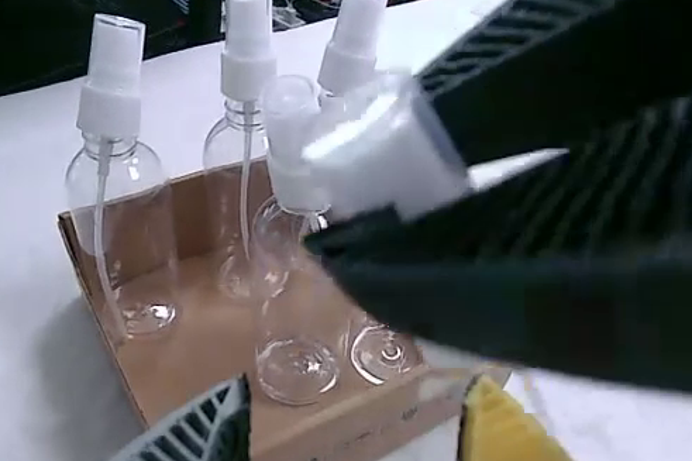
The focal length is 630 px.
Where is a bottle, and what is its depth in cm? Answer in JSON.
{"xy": [119, 188], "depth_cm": 26.3}
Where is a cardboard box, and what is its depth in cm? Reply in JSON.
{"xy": [306, 446], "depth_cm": 23.4}
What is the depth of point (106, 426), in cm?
29.1
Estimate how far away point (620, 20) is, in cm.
9.2
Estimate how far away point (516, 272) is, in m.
0.07
